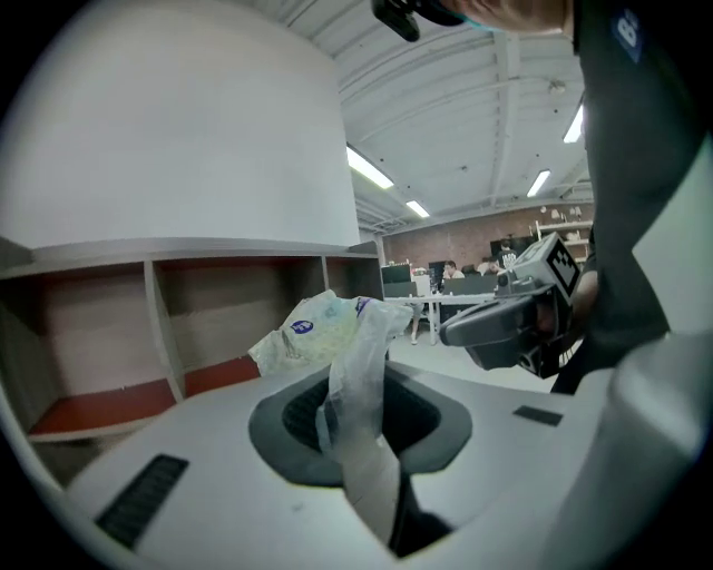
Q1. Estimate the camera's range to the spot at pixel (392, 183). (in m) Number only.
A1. 2.23

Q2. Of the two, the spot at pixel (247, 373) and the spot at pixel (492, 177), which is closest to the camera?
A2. spot at pixel (247, 373)

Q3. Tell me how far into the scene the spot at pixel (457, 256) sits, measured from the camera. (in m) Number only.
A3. 4.43

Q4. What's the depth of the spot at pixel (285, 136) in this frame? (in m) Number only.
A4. 0.43

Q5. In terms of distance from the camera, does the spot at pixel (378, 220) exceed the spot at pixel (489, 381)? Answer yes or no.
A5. yes

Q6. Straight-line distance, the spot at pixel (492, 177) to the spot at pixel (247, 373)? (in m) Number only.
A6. 4.65

